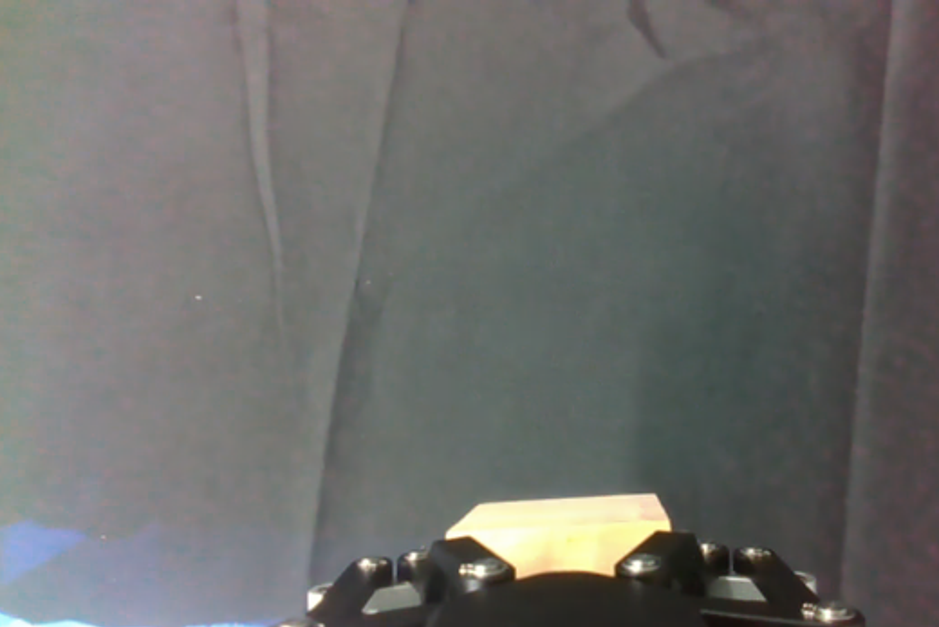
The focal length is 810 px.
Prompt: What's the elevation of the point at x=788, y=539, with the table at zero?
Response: It's 0.0 cm up.

